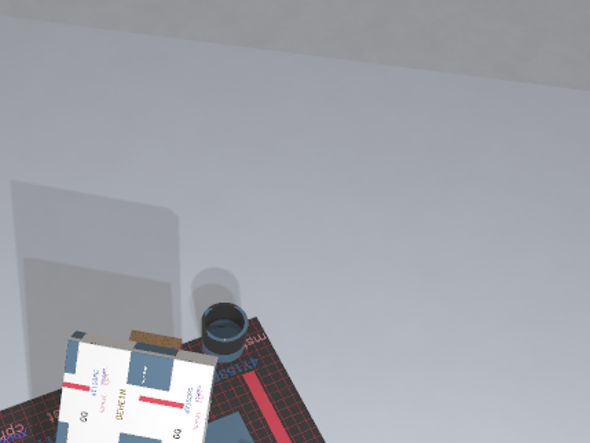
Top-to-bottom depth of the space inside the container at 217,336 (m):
0.034 m
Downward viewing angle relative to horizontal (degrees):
51°
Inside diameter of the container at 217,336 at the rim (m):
0.036 m
